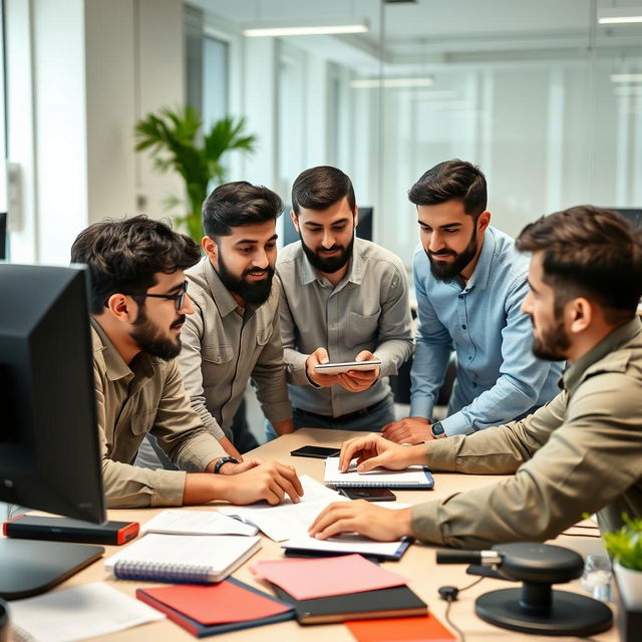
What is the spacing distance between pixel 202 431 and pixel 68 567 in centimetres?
81

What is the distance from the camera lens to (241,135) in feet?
24.3

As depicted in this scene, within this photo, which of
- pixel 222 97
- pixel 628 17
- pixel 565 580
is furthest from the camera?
pixel 222 97

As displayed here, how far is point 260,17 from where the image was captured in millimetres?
7285

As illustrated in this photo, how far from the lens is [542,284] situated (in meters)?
1.68

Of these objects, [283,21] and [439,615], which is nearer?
[439,615]

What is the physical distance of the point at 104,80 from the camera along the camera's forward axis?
6.05 m

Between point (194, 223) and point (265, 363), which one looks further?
point (194, 223)

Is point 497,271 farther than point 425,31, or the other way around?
point 425,31

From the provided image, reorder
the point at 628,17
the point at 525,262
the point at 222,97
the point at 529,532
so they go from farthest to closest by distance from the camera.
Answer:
1. the point at 222,97
2. the point at 628,17
3. the point at 525,262
4. the point at 529,532

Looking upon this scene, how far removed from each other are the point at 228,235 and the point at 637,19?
4693mm

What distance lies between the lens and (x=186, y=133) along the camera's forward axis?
6188mm

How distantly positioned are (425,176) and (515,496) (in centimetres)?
142

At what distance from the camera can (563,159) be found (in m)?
6.61

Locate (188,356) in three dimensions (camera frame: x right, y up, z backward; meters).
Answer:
(-0.39, -0.11, -2.59)

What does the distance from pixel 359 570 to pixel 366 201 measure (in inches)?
228

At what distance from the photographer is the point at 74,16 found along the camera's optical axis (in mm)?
5766

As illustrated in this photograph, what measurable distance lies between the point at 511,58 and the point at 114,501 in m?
5.62

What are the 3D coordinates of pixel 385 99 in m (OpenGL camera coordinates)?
(0.52, 1.78, -7.06)

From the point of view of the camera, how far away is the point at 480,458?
2221 millimetres

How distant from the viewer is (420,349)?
3111mm

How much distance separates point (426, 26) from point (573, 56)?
3.79 ft

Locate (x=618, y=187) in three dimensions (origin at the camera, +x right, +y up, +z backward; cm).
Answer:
(220, 99, -649)
